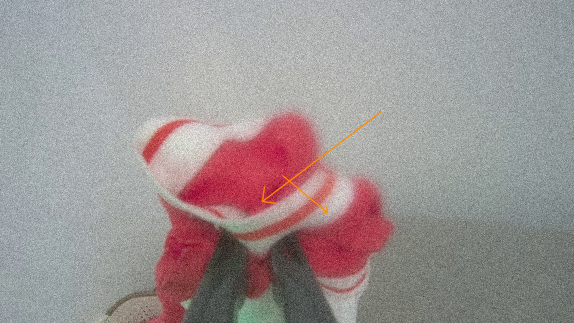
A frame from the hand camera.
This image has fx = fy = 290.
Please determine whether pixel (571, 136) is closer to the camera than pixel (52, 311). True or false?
True
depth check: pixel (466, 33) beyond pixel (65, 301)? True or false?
False
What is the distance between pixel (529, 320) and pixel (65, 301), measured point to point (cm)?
Approx. 70.6 cm
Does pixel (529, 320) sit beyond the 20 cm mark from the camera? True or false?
True
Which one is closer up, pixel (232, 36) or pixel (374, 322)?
Pixel (374, 322)
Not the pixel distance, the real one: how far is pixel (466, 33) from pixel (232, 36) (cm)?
Approx. 28.6 cm
